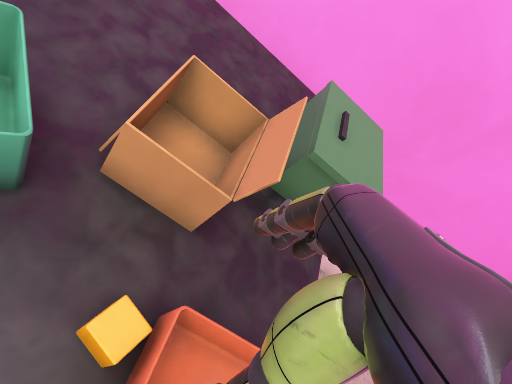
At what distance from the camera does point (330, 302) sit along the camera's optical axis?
9.3cm

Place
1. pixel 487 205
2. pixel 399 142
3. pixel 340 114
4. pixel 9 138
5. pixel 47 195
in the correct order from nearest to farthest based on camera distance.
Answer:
1. pixel 9 138
2. pixel 47 195
3. pixel 340 114
4. pixel 399 142
5. pixel 487 205

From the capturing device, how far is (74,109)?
35.7 centimetres

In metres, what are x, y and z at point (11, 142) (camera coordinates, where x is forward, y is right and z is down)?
(0.227, -0.174, -0.035)

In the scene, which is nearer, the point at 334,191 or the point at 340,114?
the point at 334,191

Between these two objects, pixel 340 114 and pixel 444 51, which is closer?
pixel 340 114

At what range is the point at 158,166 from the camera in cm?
31.0

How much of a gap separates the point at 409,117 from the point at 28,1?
0.953m

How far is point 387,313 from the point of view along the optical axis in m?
0.078

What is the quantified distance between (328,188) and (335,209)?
0.079 feet

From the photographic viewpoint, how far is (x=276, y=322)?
0.351 feet

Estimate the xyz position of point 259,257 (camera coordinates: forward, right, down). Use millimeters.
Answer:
(422, 5, 86)

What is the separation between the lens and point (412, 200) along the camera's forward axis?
120.0 cm

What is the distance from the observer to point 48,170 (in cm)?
31.2

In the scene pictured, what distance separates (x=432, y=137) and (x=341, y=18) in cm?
46.5

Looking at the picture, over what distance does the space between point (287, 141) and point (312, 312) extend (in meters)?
0.245

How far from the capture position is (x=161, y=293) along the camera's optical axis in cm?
32.5

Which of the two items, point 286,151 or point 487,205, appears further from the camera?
point 487,205

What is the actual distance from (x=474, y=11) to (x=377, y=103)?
0.307 metres

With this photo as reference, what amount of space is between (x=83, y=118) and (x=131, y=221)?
13.1 centimetres

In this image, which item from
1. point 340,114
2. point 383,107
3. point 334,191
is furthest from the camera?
point 383,107

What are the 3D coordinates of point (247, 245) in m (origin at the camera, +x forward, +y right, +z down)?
(0.419, -0.011, 0.070)

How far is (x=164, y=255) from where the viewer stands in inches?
13.56
